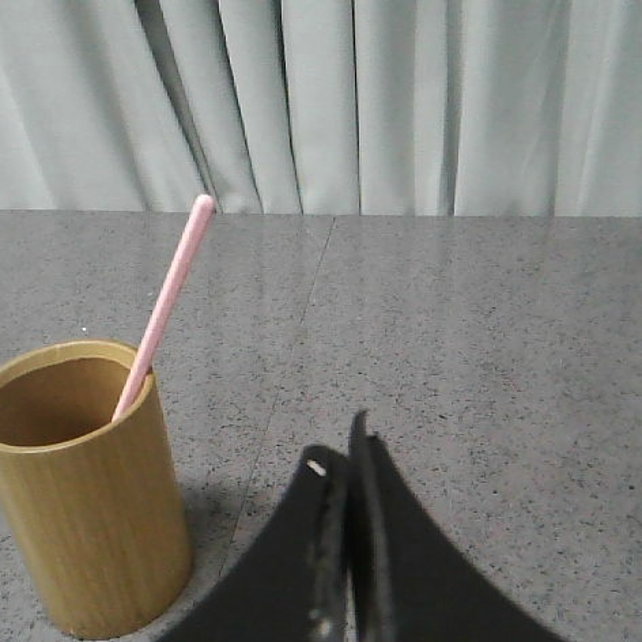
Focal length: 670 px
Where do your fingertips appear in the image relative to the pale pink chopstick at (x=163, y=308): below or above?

The fingertips appear below the pale pink chopstick at (x=163, y=308) in the image.

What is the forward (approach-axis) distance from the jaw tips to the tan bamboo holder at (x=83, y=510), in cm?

Looks like 14.6 centimeters.

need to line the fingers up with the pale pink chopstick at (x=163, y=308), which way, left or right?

Left.

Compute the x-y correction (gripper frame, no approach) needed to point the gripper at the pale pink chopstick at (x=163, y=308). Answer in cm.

It's 8.1 centimeters left and 3.4 centimeters down.

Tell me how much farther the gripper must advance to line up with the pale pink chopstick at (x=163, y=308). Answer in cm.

Estimated 18.5 centimeters.

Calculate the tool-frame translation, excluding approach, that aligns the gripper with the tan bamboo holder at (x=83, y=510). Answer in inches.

You'd move 4.4 inches left and 4.5 inches down.

